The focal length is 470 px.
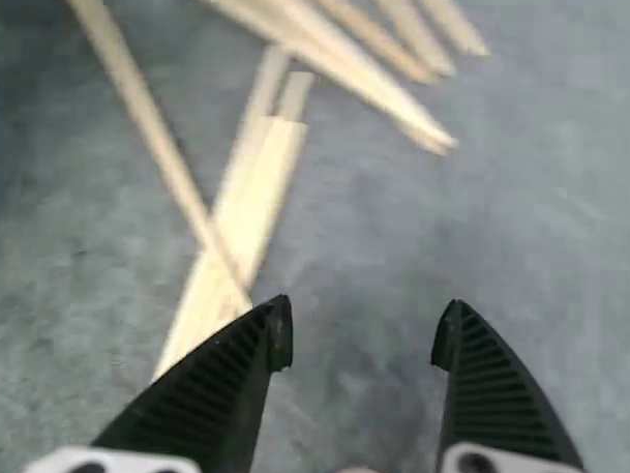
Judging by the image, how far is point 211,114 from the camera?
0.641 ft

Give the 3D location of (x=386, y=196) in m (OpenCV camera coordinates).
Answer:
(0.034, -0.019, 0.221)

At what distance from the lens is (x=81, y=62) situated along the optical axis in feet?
0.592

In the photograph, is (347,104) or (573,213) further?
(573,213)

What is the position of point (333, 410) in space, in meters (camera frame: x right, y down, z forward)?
(0.009, 0.084, 0.225)

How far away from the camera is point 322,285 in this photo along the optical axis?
21.6cm

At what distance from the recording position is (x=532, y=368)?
25.6 centimetres

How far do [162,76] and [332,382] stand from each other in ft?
0.506

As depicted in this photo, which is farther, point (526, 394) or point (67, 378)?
point (67, 378)

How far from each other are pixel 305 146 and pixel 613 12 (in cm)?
19.2

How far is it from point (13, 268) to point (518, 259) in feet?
0.763

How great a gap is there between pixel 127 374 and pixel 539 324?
0.689 feet

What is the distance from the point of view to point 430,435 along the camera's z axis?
242mm

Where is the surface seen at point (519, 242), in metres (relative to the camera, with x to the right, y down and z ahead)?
(0.109, 0.003, 0.246)

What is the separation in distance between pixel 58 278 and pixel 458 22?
0.211 metres

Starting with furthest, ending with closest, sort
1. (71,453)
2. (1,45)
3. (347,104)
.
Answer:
(347,104), (1,45), (71,453)

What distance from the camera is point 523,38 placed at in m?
0.236

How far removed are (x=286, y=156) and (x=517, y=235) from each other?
0.132 meters

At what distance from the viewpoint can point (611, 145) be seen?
0.257 m

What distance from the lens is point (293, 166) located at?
207 mm

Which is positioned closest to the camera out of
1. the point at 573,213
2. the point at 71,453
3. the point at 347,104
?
the point at 71,453

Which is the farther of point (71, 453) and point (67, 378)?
point (67, 378)

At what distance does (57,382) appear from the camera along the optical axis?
18.9cm
